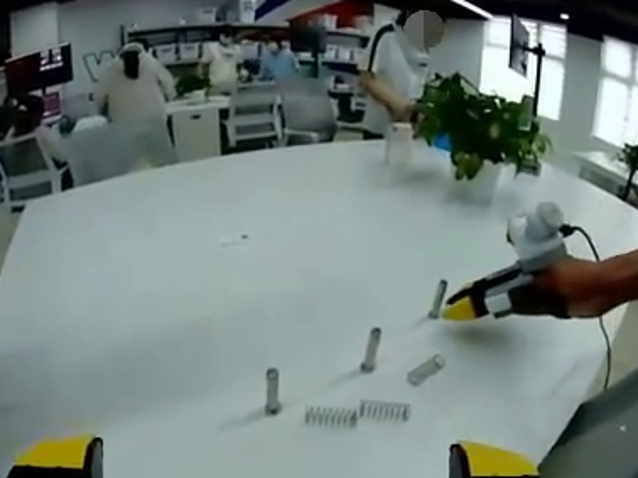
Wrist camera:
Depth check: which is nearer the camera, the spot at <270, 233> or the spot at <421, 71>? The spot at <270, 233>.
From the camera, how far is the spot at <86, 39>? About 3.959 m.
Estimate the extra distance from the camera to the spot at <240, 92> compared with the spot at <100, 335>. About 2.512 m.
I need to know which of the spot at <414, 429> and the spot at <102, 274> is farther from the camera. The spot at <102, 274>.
What's the distance between the spot at <414, 429> and the spot at <270, 233>? About 0.450 m.
